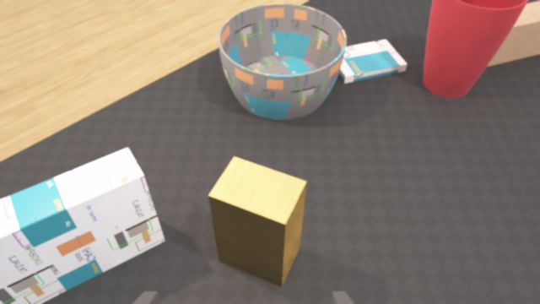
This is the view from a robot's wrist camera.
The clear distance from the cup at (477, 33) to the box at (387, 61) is 2.3 cm.
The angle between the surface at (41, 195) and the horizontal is 0 degrees.
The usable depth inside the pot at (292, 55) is 7.1 cm.
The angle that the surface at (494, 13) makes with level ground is 89 degrees.
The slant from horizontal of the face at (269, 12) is 88 degrees.
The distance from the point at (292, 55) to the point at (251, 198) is 33.1 cm.
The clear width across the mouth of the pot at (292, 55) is 14.7 cm.
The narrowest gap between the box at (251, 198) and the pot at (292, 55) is 14.0 cm.
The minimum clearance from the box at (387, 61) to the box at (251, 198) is 25.5 cm.
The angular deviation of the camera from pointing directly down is 42 degrees.
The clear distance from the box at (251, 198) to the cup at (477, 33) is 27.7 cm.
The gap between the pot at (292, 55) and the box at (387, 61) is 1.9 cm.
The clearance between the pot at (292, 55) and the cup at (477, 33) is 10.2 cm.
